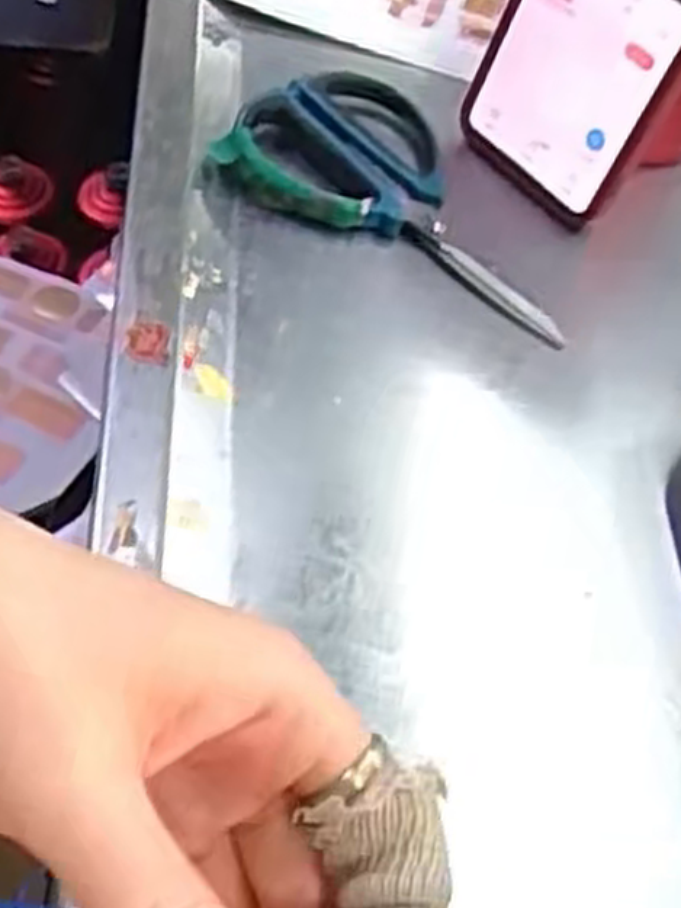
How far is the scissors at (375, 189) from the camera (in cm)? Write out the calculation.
Edges: (208, 161), (562, 335)
Real span across the line of sight ≈ 16.5 cm
Span in the image = sqrt((562 - 208)^2 + (335 - 161)^2) = 394 px
Focal length ≈ 1150 px
Distance from the camera = focal length * real span / span in the image = 1150 * 16.5 / 394 = 48.2 cm
